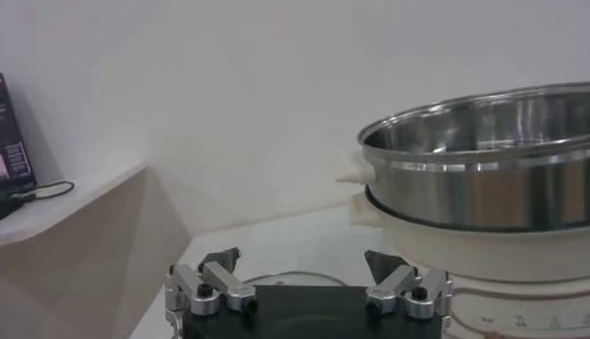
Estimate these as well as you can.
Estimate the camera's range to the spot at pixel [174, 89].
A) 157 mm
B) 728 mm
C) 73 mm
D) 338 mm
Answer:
B
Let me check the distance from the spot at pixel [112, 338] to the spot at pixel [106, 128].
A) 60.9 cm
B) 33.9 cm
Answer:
A
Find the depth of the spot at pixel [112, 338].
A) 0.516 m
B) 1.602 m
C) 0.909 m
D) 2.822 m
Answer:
C
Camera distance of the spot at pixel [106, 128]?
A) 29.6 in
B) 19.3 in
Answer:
A
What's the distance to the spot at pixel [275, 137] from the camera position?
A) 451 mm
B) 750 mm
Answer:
B
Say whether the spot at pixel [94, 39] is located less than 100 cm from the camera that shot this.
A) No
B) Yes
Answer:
B
